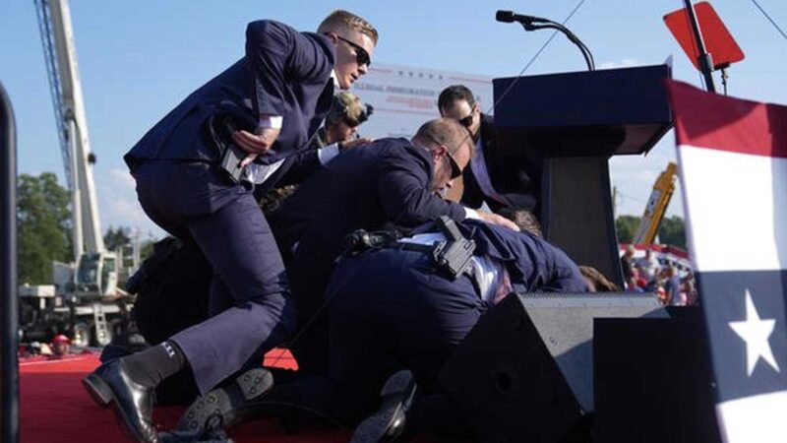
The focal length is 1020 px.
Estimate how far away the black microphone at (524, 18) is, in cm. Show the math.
Edge pixels: (495, 15), (548, 20)
Actual span across the line of sight ≈ 23.8 cm
Apparent span = √((548 - 495)² + (20 - 15)²) = 53 px
Distance = focal length · actual span / apparent span = 1020 · 23.8 / 53 = 458.0 cm
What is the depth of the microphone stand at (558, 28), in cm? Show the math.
Edge pixels: (519, 21), (595, 69)
Actual span across the line of sight ≈ 43.0 cm
Apparent span = √((595 - 519)² + (69 - 21)²) = 90 px
Distance = focal length · actual span / apparent span = 1020 · 43.0 / 90 = 487.3 cm
